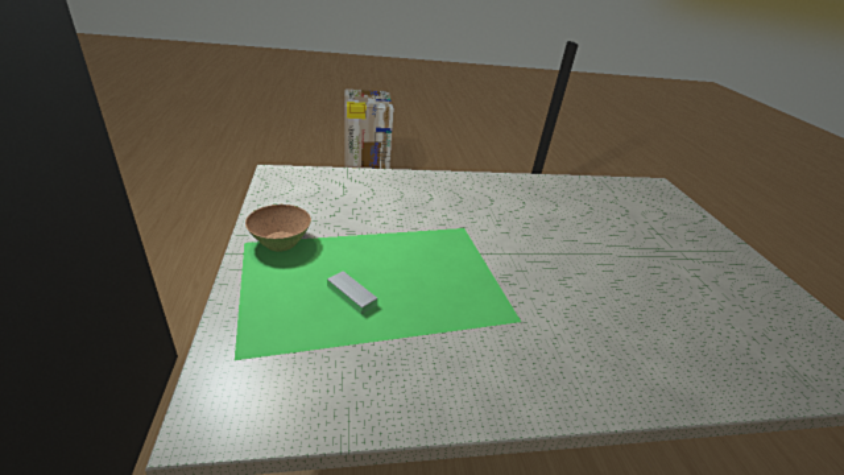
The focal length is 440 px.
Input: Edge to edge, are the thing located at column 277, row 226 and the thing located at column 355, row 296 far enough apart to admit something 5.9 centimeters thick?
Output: Yes.
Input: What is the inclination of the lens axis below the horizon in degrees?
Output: 34°.
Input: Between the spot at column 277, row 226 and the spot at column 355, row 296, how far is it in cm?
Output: 23.6 centimeters.
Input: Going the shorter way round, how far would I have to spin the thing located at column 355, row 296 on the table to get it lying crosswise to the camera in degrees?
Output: 43°.
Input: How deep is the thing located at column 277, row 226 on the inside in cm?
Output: 4.3 centimeters.
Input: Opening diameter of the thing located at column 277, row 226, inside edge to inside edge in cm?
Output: 10.5 centimeters.
